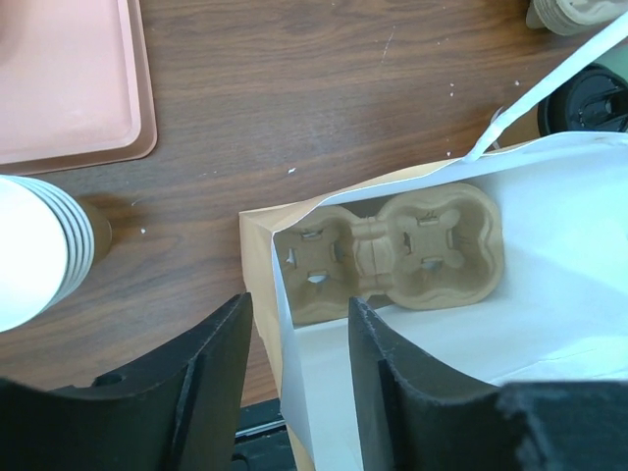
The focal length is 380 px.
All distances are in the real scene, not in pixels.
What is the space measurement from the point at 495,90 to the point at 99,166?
414 millimetres

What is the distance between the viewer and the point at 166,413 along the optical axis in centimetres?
6.3

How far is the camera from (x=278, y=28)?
364mm

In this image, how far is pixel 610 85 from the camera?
1.093 feet

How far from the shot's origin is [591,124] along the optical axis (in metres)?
0.34

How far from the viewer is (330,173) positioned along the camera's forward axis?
388 millimetres

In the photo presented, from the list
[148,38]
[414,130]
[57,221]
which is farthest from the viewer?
[414,130]

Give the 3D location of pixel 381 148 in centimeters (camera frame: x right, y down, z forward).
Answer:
(6.3, -9.4, 39.8)

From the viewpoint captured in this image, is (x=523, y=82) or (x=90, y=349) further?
(x=523, y=82)

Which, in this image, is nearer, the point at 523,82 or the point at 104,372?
the point at 104,372

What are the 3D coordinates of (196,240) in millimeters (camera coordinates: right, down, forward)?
(-118, 2, 364)

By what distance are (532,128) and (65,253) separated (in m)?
0.39

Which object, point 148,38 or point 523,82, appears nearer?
point 148,38

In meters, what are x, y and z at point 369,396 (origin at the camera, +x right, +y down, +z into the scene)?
(0.012, 0.038, 0.092)

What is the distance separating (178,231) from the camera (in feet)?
1.18

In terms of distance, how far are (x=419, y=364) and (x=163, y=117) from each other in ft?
1.12

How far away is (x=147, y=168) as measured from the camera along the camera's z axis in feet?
1.14

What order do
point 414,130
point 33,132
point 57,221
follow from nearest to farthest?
point 57,221, point 33,132, point 414,130

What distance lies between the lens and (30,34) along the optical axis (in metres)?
0.30

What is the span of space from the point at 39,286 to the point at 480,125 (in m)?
0.42

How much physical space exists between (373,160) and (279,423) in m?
0.29

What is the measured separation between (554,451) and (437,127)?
1.373 ft

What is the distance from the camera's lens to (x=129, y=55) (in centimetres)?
30.2
